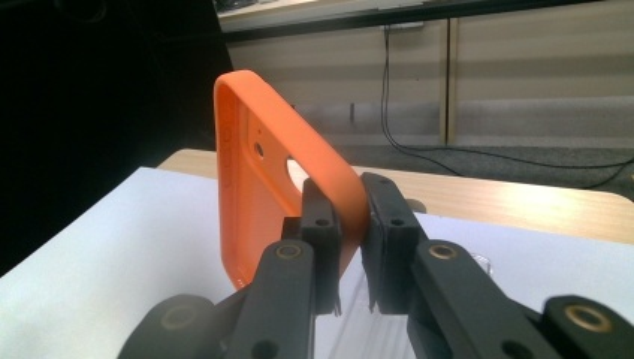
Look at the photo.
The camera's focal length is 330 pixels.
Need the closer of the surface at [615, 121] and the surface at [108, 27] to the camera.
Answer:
the surface at [108, 27]
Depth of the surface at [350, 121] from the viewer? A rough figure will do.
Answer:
2.0 m
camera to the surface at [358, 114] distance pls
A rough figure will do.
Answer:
2.1 m
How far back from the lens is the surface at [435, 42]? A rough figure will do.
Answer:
1.3 m
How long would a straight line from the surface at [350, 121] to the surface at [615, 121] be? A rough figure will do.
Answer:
1.3 m
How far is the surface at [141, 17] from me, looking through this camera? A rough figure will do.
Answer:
1.3 m
